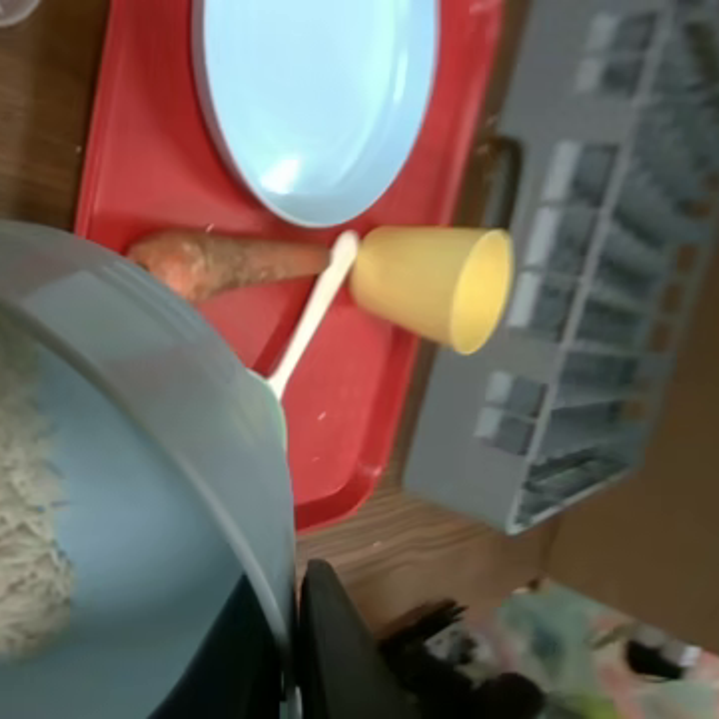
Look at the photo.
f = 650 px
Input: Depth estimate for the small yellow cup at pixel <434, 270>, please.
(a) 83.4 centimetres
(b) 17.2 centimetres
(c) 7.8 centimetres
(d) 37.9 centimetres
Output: d
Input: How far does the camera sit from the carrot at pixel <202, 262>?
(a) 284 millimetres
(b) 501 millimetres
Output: a
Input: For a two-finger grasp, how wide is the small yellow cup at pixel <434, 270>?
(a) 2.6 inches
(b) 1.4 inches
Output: a
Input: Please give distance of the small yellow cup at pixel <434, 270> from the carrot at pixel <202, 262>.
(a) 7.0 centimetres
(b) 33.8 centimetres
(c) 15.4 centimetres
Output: c
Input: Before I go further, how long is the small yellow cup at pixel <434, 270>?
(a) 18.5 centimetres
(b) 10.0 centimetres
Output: b
